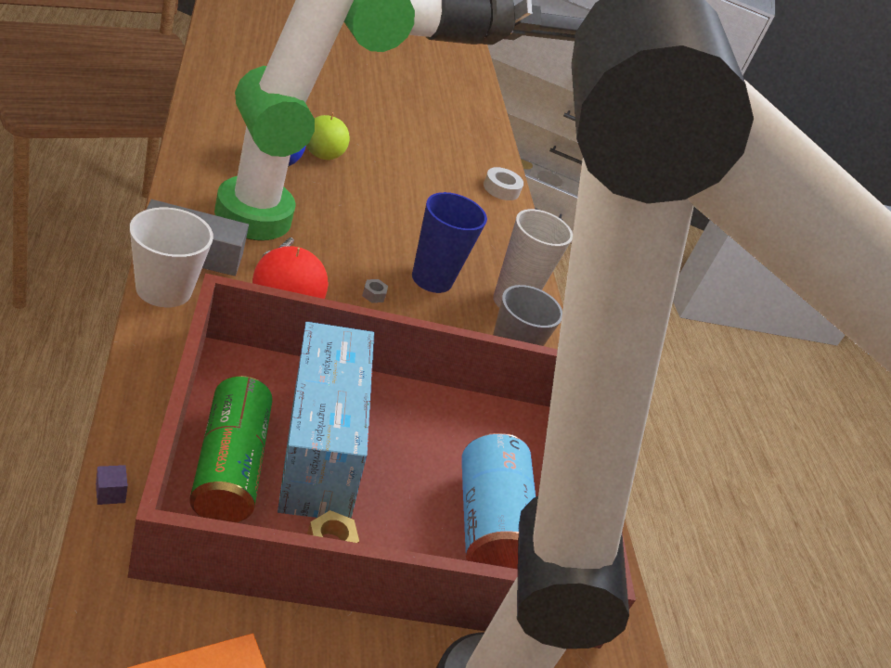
What is the depth value of the nut at 375,290?
1108 mm
What distance separates the can at 495,497 from the camera?
833 mm
distance the spot at pixel 340,642 and the cup at 445,239
484 mm
For this image, determine the depth of the cup at 445,239.
1080 mm
Estimate the distance between the camera and the spot at pixel 340,642.
759 mm
What depth does the camera see the spot at pixel 149,508 at?
710 mm
How far into the scene is the spot at pixel 170,500, counting from the camera?
808 mm
Range to the spot at pixel 765,269?
2707 mm
